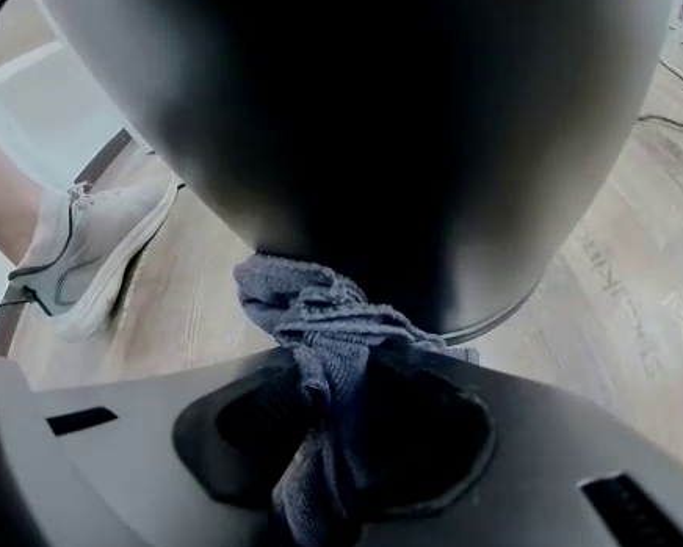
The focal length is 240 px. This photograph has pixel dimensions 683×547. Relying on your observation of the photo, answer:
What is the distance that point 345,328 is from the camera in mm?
96

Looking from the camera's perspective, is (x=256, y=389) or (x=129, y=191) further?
(x=129, y=191)

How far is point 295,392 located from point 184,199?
1.212ft

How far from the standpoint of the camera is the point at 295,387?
0.087m

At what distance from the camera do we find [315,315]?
10.0 cm

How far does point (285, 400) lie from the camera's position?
8.2 centimetres

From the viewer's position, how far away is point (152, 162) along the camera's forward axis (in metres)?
0.504

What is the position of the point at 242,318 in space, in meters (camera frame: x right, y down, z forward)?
(-0.083, 0.040, 0.193)

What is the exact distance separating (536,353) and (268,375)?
14.1 centimetres

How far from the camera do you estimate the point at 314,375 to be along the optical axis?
0.290 feet

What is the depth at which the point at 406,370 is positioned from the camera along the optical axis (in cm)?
8.2

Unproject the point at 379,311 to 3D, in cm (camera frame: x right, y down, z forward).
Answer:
(1.6, 1.6, 10.1)

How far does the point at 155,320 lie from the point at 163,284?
4.5 cm

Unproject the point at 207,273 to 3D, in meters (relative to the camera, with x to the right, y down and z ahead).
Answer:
(-0.139, 0.004, 0.228)

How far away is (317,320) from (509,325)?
11.5cm

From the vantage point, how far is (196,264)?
240mm

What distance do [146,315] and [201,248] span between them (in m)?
0.100

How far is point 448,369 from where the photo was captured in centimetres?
7.7

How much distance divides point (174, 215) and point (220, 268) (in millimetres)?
174
